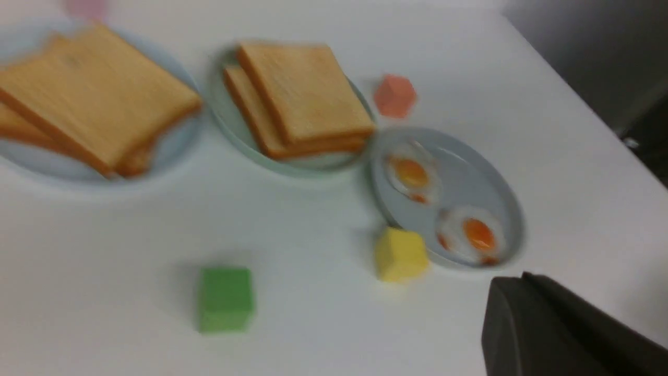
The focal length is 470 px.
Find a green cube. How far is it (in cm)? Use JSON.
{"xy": [226, 289], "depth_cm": 32.9}
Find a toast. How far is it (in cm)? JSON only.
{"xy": [293, 71], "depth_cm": 47.9}
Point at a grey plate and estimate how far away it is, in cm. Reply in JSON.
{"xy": [476, 187], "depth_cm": 56.0}
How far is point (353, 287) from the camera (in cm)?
41.3
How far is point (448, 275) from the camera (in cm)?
46.5
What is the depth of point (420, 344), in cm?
40.5
